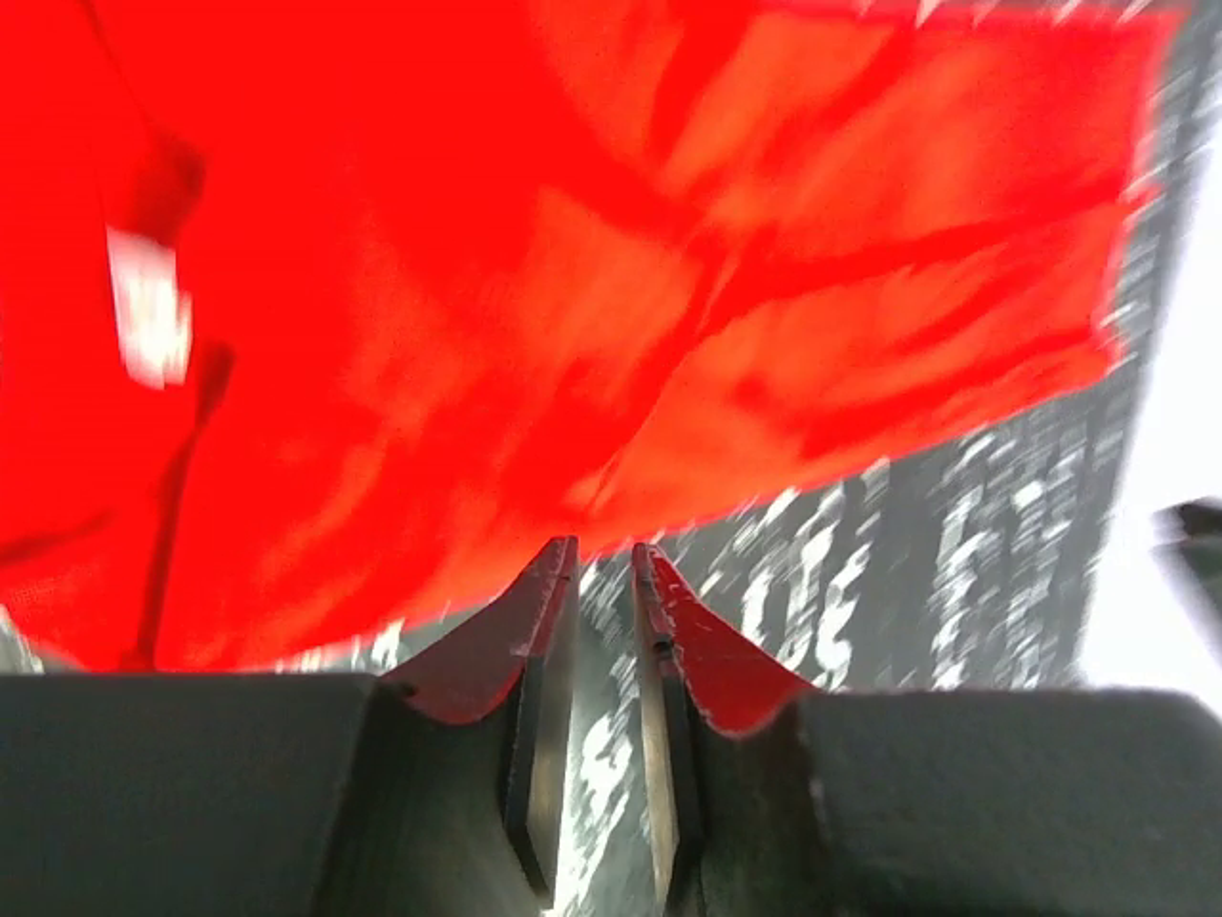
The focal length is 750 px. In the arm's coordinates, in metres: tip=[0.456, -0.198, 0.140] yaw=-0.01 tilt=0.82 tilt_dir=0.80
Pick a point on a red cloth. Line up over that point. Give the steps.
Red cloth: at (608, 272)
Spot straight below the gripper: (392, 435)
Error right in the picture ≈ 0.083 m
Error up in the picture ≈ 0.049 m
Picture right, in the arm's axes = (cos(yaw), sin(yaw)) = (cos(-0.01), sin(-0.01)) = (1.000, -0.010)
Picture up, in the arm's axes = (-sin(yaw), cos(yaw)) = (0.010, 1.000)
Move = error right * picture right + error up * picture up = 0.083 * (1.000, -0.010) + 0.049 * (0.010, 1.000) = (0.083, 0.048) m
Target = tip + move = (0.456, -0.198) + (0.083, 0.048) = (0.539, -0.150) m
Distance to move = sqrt(0.083^2 + 0.048^2) = 0.096 m
Lined up to begin with (within 0.02 m)? 0.096 >= 0.02, so no
